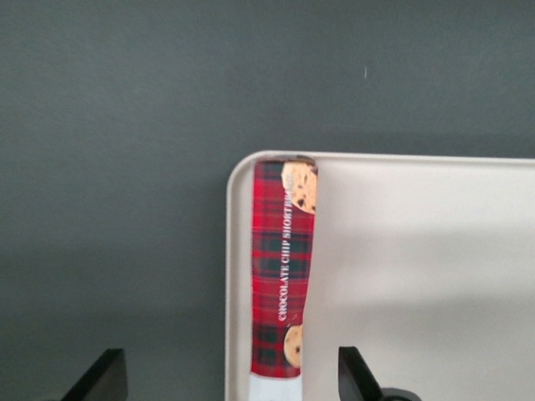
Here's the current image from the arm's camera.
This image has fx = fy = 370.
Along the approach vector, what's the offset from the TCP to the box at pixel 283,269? around 4.5 cm
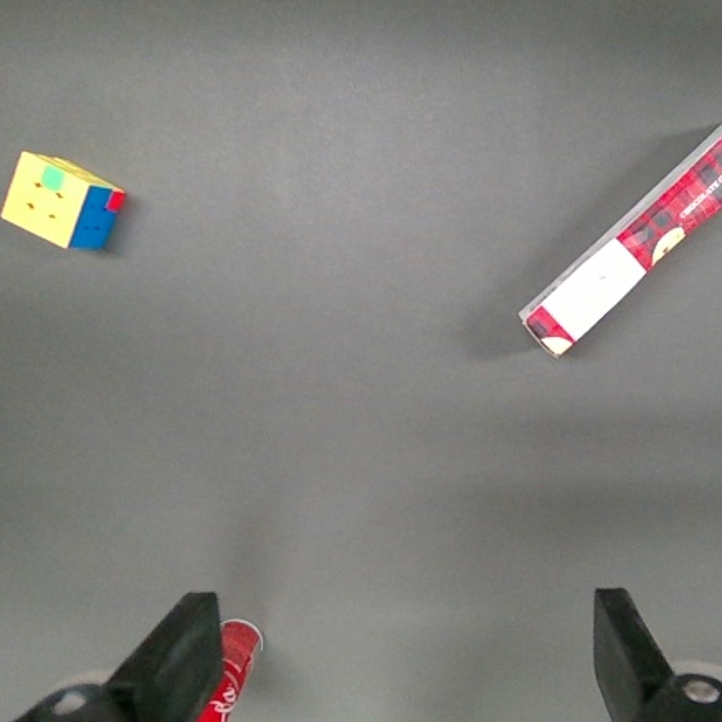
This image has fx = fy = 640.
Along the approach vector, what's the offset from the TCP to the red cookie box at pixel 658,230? around 32.5 cm
